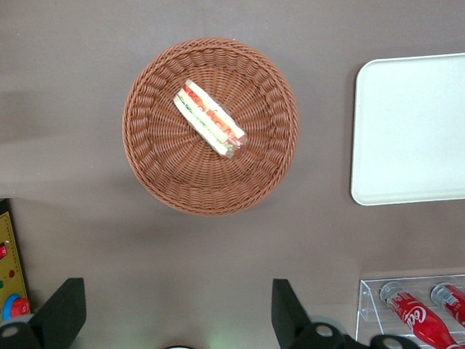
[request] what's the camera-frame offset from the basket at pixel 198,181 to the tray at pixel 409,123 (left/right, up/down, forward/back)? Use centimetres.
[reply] Right: 38.7 cm, up: 10.6 cm, back: 1.7 cm.
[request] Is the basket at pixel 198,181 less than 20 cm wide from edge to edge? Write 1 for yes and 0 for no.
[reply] 0
